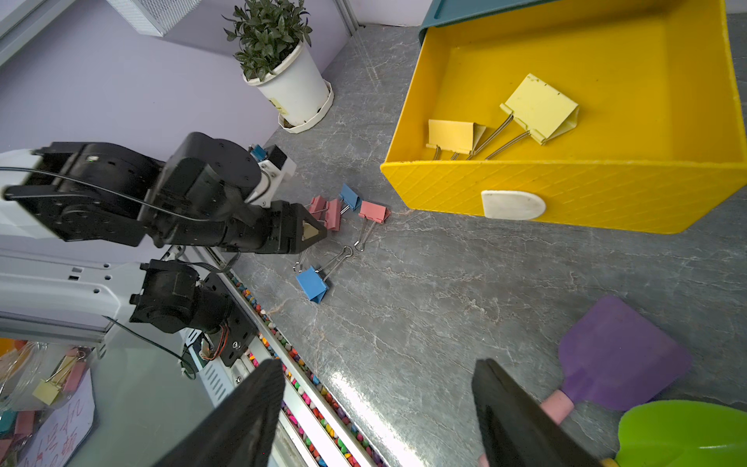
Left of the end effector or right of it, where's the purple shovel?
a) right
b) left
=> a
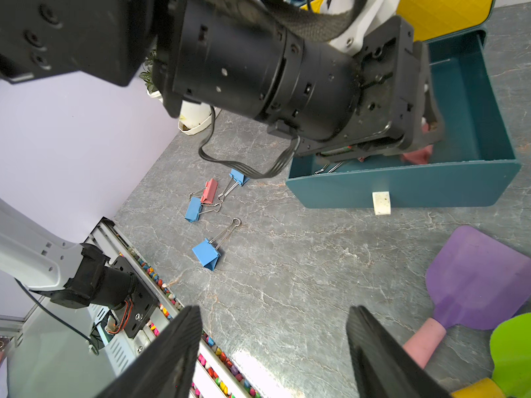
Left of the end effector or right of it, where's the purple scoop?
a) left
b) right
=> b
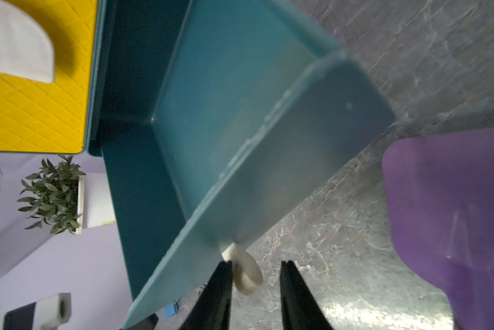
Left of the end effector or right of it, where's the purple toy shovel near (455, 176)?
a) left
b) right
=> b
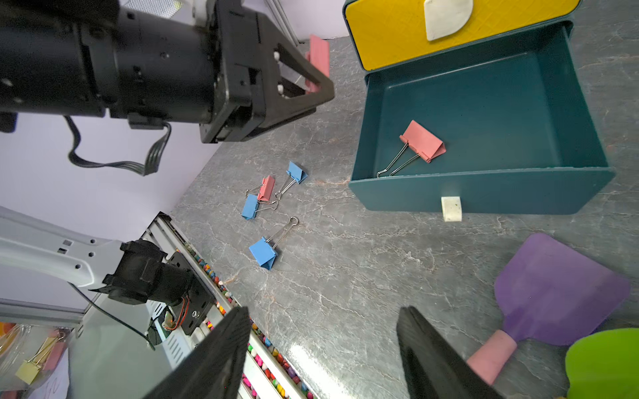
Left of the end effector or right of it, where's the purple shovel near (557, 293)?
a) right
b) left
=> a
